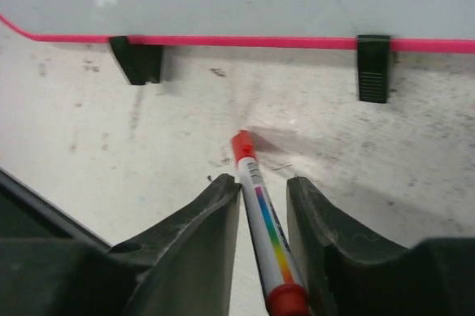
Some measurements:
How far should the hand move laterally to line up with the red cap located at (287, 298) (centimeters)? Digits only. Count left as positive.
-0.7
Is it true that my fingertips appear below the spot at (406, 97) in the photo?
yes
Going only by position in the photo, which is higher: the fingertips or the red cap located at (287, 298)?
the fingertips
